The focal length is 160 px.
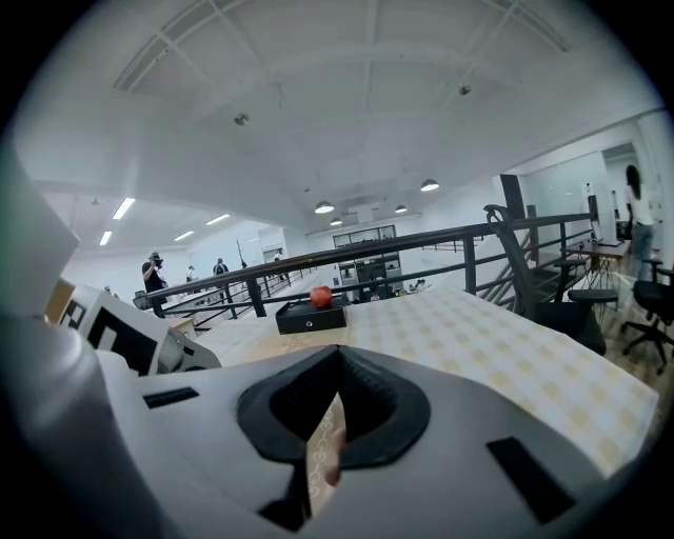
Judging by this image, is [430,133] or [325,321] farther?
[430,133]

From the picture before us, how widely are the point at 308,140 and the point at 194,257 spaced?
5017 mm

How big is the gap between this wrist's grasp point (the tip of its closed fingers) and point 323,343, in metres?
0.371

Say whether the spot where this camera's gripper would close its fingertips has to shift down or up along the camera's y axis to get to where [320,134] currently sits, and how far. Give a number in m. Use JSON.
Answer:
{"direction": "up", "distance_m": 2.596}

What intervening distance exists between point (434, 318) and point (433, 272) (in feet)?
1.718

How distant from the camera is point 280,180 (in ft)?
11.545

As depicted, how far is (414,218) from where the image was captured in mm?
5638

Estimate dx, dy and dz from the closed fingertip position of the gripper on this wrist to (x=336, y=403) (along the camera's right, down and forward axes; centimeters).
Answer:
(0.2, 18.2, 12.2)

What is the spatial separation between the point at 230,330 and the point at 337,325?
1.742 feet

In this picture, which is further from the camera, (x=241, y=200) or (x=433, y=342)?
(x=241, y=200)

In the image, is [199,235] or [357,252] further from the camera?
[199,235]

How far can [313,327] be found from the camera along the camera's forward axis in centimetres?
51.6

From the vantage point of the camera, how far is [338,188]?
14.861ft

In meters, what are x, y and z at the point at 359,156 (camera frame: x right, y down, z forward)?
(0.485, -2.670, 3.263)

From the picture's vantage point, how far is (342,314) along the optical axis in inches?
20.11

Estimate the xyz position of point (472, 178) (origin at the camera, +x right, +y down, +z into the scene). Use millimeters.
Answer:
(3180, -2177, 2812)

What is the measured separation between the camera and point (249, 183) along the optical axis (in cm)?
279.2

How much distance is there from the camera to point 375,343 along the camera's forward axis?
39.1cm

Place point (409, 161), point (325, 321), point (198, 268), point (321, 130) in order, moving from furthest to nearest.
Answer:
point (198, 268)
point (409, 161)
point (321, 130)
point (325, 321)

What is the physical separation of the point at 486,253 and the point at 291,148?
12.942 feet

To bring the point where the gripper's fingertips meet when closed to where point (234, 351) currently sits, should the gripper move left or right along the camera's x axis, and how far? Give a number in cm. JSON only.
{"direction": "left", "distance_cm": 35.0}

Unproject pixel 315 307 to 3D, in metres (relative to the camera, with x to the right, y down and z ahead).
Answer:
(-0.085, 0.138, 0.556)

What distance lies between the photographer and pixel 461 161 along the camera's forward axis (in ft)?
8.845

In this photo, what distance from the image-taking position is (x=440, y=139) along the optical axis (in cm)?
257.4

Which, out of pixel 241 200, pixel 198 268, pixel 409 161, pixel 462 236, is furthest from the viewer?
pixel 198 268

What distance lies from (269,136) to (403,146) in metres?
2.878

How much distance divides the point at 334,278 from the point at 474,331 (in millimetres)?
6540
